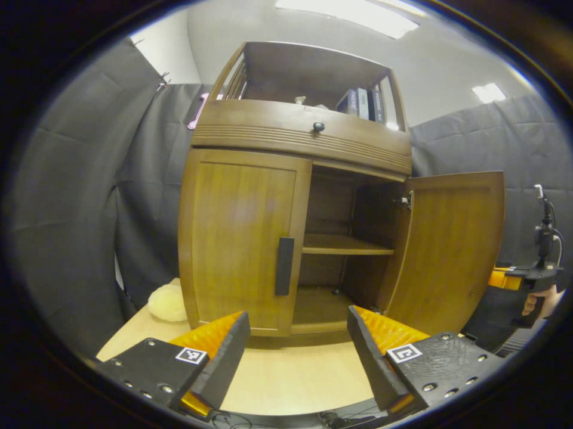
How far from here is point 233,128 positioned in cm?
42.2

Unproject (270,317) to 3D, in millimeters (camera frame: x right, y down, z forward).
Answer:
(-48, 324, 458)

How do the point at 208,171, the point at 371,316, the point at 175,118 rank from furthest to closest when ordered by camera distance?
the point at 175,118 > the point at 208,171 > the point at 371,316

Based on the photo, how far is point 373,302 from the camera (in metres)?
0.589

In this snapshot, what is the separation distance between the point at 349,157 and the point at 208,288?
0.541m

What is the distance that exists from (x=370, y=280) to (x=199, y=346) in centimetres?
70.2

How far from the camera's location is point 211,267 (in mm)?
429

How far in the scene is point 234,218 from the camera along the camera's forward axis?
17.02 inches

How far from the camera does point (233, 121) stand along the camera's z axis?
421 millimetres

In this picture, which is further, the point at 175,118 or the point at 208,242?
the point at 175,118

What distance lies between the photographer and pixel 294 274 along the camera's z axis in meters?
0.452

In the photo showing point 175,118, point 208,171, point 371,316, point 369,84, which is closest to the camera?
point 371,316

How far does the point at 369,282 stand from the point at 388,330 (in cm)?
63.9

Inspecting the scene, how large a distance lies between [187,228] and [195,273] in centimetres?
13.2

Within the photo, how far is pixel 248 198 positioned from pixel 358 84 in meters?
0.806

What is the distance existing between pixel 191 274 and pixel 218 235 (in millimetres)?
144

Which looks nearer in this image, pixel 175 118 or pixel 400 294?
pixel 400 294

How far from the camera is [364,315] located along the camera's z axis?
12.4cm

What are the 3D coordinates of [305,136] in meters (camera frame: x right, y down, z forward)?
(0.046, -0.228, 0.451)

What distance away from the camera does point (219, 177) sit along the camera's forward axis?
422mm

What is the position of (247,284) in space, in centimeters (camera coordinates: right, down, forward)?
(-10.0, 20.0, 44.4)

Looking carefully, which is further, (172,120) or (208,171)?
(172,120)

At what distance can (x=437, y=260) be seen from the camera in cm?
36.9
